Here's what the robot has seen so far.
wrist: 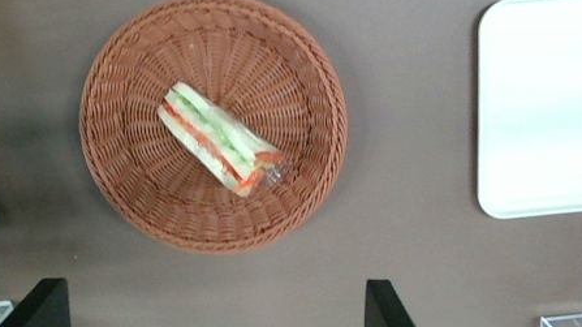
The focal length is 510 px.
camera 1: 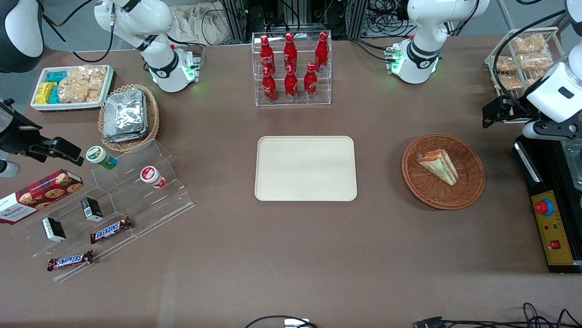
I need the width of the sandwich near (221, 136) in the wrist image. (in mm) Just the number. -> 56
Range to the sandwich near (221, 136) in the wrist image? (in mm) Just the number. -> 513
